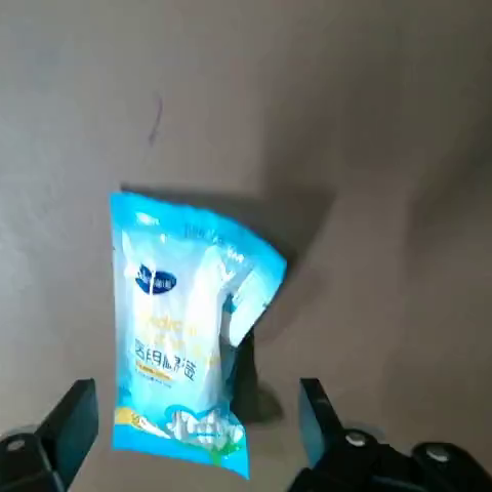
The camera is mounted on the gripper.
the swabs sideways distance from gripper: left by 1cm
the swabs forward distance from tips along the gripper's axis: 6cm
